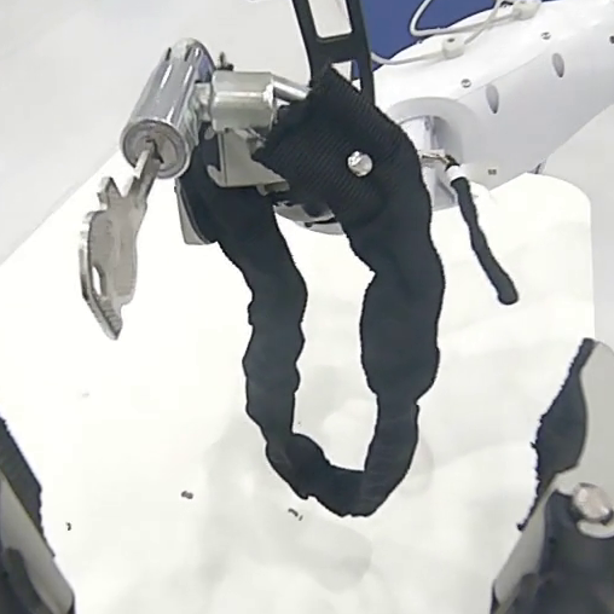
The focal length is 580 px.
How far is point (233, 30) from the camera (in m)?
2.583
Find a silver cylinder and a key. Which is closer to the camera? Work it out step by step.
Silver cylinder: pixel (166, 115), depth: about 14.7 cm
Key: pixel (106, 253), depth: about 12.3 cm
Depths: 12.3 < 14.7
Closer: key
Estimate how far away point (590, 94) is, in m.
0.378
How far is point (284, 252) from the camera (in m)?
0.215
